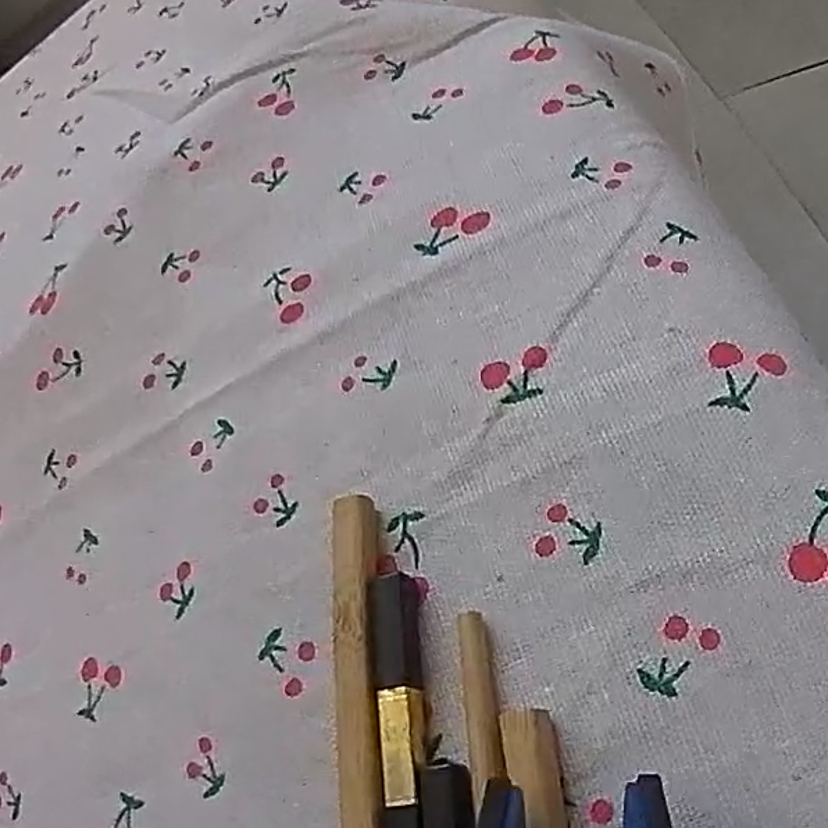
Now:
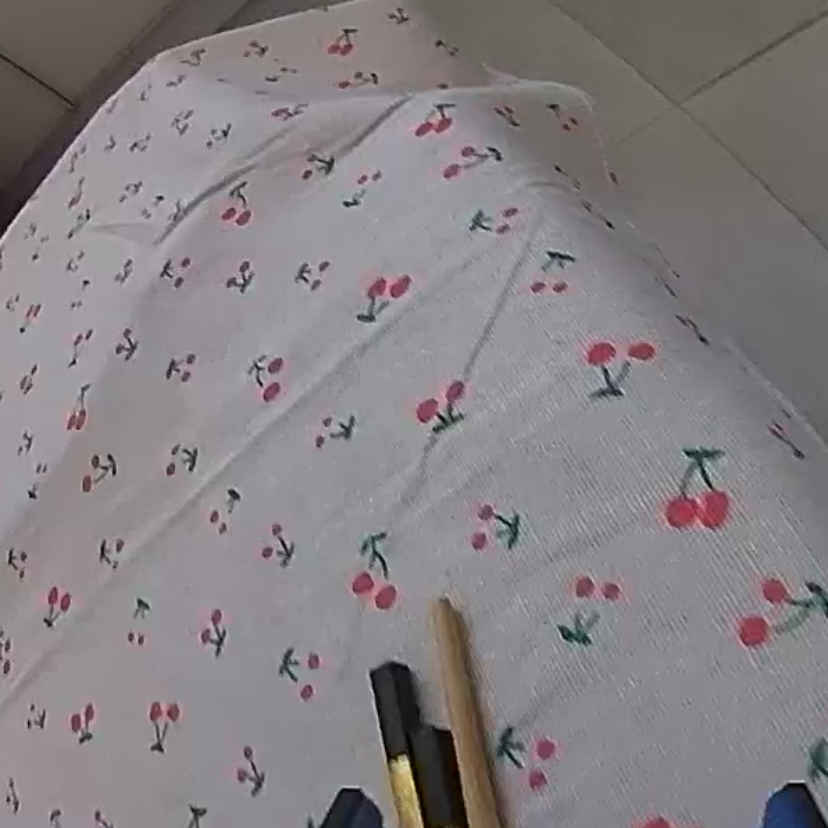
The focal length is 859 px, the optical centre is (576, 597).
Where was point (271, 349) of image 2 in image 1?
[298, 263]
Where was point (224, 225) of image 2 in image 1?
[259, 112]
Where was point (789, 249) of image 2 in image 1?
[814, 270]
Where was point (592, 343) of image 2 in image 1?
[715, 341]
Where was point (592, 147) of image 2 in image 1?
[684, 121]
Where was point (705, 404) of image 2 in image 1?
out of view
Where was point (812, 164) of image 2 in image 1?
out of view
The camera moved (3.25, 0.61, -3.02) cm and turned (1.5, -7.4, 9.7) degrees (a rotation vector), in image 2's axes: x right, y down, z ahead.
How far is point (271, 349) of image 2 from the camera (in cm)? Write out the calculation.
In image 1: (298, 263)
Lens distortion: too large to triangulate
Estimated depth ~ 22.1 cm
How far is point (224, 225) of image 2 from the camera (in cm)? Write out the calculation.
In image 1: (259, 112)
Lens distortion: too large to triangulate
Estimated depth ~ 24.6 cm
